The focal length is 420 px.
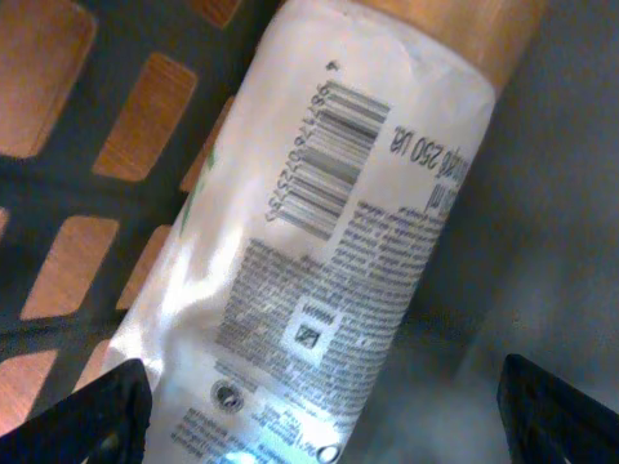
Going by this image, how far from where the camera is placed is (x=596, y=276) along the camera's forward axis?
10.5cm

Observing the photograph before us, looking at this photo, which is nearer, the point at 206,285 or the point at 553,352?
the point at 206,285

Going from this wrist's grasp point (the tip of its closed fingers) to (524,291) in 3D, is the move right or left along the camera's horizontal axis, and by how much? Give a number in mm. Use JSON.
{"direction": "right", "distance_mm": 55}

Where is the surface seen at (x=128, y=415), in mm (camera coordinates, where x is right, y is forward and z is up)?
(-39, 90, -39)

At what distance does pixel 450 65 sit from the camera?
7.0cm

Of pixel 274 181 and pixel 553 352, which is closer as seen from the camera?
pixel 274 181

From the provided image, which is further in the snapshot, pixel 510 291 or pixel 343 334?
pixel 510 291

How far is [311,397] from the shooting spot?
8.3 cm

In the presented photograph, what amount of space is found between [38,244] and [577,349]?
134mm

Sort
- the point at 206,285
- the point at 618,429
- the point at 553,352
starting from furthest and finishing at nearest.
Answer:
the point at 553,352, the point at 206,285, the point at 618,429

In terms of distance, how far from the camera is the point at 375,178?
73 millimetres

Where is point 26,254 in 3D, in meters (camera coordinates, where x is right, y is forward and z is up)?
(-0.062, 0.094, -0.005)

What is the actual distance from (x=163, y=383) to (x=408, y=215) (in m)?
0.060

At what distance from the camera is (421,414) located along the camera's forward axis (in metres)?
0.121

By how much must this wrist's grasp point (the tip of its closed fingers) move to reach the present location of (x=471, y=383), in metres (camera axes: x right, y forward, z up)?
(0.042, 0.020, -0.009)

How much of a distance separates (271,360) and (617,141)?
3.98 inches

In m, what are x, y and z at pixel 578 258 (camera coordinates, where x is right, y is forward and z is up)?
(0.071, 0.106, -0.007)

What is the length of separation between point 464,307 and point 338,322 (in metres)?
0.054

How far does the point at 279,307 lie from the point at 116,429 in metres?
0.043

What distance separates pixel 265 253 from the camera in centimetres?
7.8

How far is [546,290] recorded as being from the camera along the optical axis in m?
0.109

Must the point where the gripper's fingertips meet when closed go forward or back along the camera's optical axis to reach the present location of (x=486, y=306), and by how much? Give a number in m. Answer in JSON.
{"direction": "forward", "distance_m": 0.019}

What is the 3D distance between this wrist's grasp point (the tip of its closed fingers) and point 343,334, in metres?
0.021

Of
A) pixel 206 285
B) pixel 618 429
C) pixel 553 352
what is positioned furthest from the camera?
pixel 553 352

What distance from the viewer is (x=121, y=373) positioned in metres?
0.089

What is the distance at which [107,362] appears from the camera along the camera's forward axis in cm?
9.9
